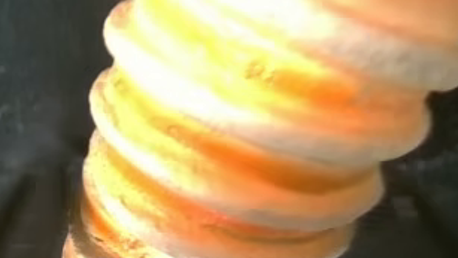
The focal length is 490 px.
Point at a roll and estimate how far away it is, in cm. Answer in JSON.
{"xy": [276, 146], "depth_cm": 7.9}
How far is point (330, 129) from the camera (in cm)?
7.7
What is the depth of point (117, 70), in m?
0.092
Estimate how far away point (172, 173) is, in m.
0.084
